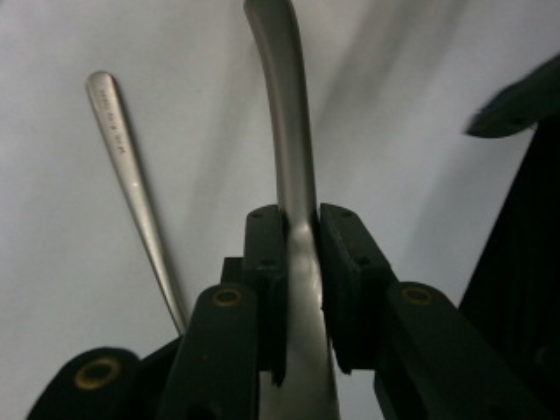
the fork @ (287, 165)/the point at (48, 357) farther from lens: the point at (48, 357)
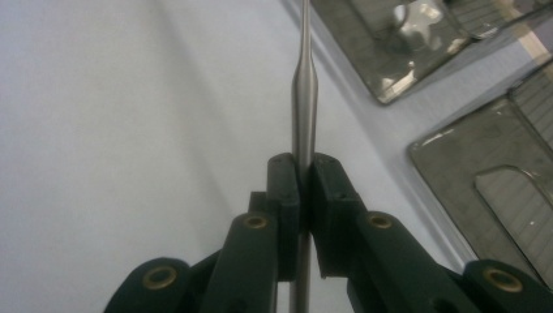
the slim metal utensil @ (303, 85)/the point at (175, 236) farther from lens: the point at (175, 236)
